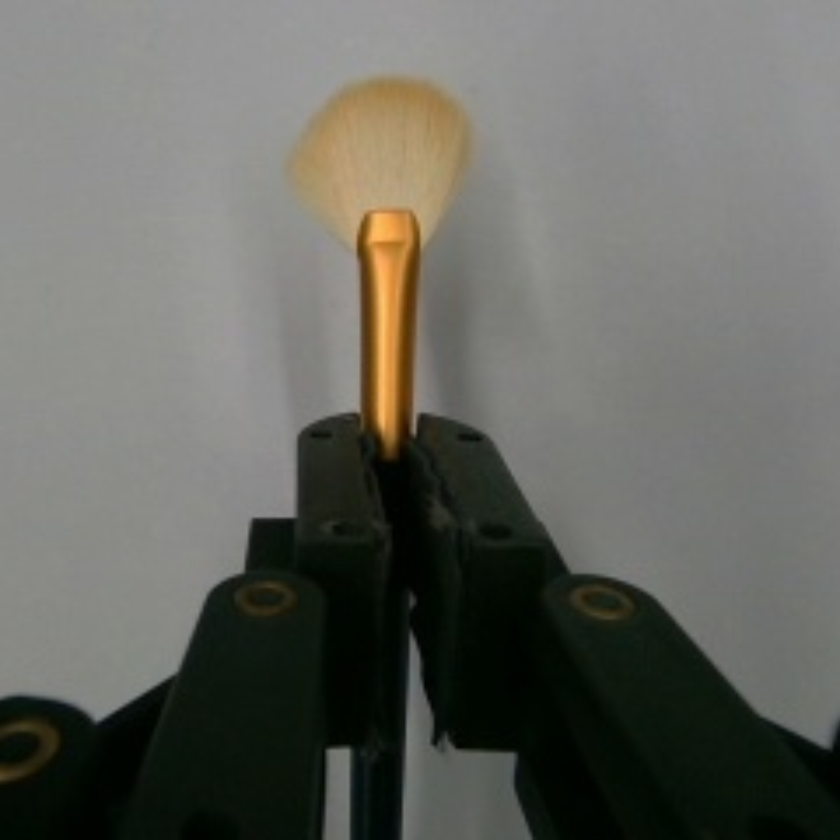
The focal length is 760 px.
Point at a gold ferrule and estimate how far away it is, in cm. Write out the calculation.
Location: (390, 229)
Endpoints: (388, 211), (388, 460)
Apparent size = 460 − 211 = 249 px
Real size ≈ 2.9 cm
Depth = focal length × real size ÷ apparent size = 760 × 2.9 ÷ 249 = 8.9 cm
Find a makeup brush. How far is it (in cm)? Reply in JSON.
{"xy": [376, 166], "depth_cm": 8.7}
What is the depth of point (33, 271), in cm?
15.1
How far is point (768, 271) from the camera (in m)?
0.139
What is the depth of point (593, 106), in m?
0.149
